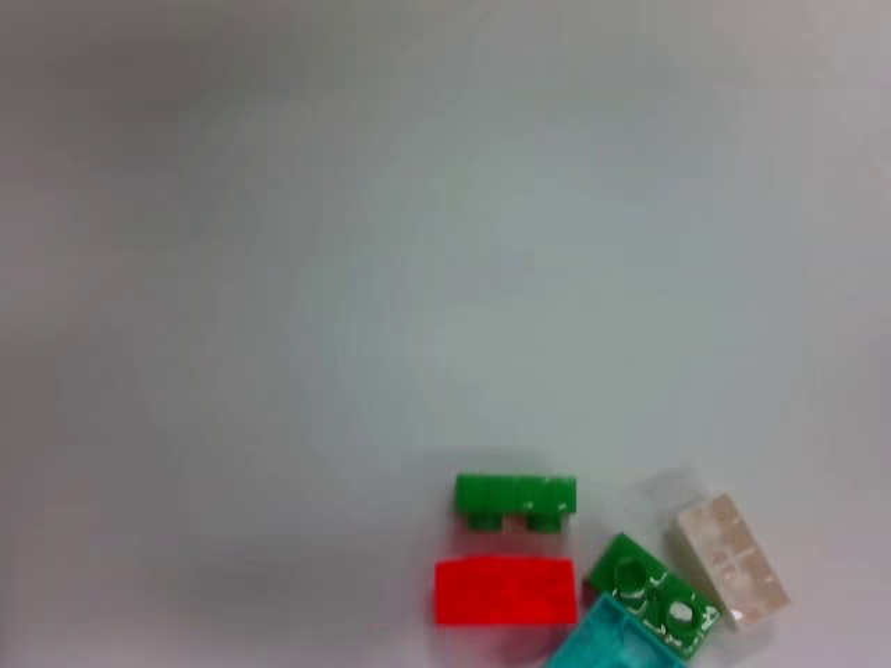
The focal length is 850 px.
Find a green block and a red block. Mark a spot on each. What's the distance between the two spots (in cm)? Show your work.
Green block: at (515, 503), depth ≈ 21.8 cm
Red block: at (504, 592), depth ≈ 21.0 cm
Gap in the image plane ≈ 2.1 cm
Depth gap = 21.8 - 21.0 = 0.8 cm
Straight-line distance = √(gap in the image plane² + depth gap²) = √(2.1² + 0.8²) = 2.2 cm
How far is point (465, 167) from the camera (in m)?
0.27
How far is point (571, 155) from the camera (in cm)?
26.6
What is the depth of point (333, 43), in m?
0.28
